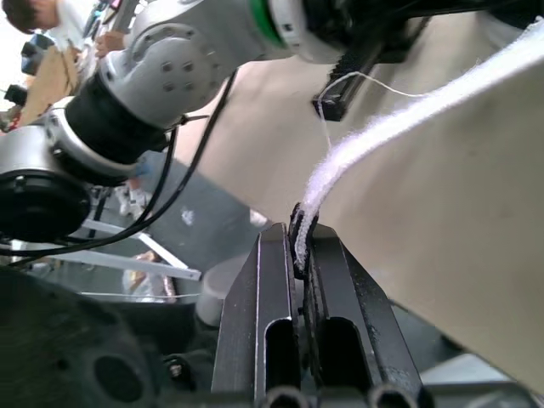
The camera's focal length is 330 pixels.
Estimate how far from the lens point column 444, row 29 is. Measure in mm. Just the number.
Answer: 152
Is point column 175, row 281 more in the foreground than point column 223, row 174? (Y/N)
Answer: N
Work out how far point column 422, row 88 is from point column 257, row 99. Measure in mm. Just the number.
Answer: 125
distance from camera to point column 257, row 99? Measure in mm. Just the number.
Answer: 244
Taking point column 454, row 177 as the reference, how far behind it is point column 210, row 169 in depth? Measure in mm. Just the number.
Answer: 130
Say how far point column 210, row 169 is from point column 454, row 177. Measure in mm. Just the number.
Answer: 179
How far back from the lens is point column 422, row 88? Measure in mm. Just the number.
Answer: 152
